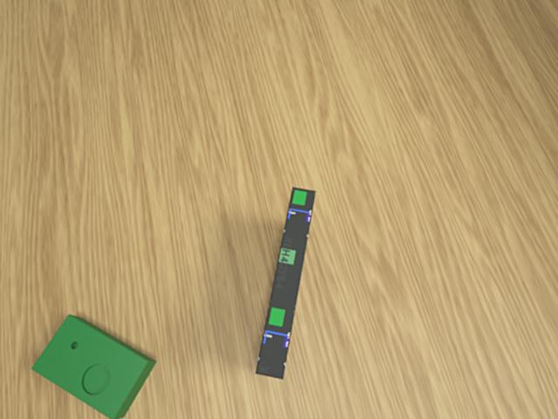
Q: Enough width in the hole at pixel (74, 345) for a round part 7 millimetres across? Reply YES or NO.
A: NO
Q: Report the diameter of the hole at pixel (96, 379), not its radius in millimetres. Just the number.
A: 18
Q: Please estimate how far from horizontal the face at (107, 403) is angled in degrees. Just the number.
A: 0
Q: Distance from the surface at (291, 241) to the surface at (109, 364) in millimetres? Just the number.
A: 142
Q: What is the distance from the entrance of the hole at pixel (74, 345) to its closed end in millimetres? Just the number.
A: 5
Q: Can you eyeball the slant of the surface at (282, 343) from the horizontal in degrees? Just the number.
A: 0
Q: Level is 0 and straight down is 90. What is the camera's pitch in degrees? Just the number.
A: 68
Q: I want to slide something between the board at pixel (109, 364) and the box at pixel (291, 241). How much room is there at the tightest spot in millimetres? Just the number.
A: 71
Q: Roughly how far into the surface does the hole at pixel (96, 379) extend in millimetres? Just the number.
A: 3
